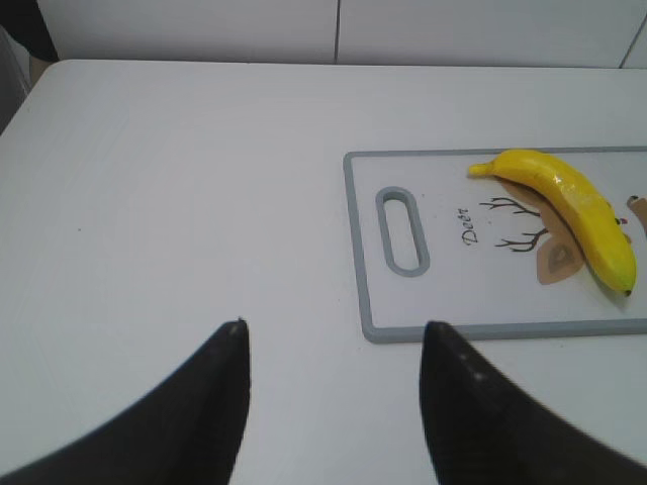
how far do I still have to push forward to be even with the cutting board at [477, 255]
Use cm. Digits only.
31.7

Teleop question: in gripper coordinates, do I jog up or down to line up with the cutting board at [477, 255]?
down

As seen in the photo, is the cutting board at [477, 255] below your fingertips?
no

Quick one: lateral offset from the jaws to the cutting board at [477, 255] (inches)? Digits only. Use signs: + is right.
5.3

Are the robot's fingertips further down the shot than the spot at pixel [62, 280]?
yes

